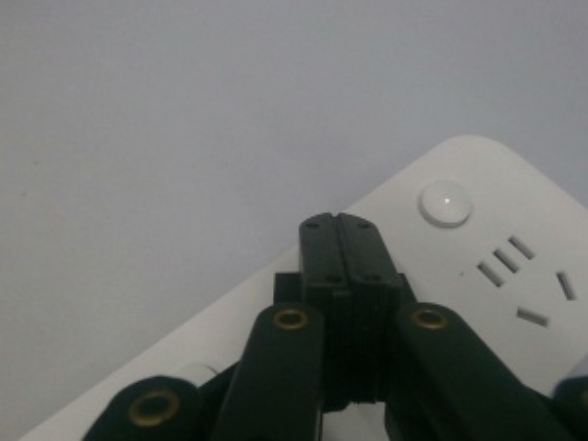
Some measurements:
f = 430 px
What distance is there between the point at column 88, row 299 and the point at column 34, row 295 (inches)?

0.7in

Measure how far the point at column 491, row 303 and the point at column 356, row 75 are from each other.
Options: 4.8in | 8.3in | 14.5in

4.8in

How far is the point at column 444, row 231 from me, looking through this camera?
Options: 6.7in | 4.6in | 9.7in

4.6in

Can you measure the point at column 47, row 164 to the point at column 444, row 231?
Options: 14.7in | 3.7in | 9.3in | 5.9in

5.9in

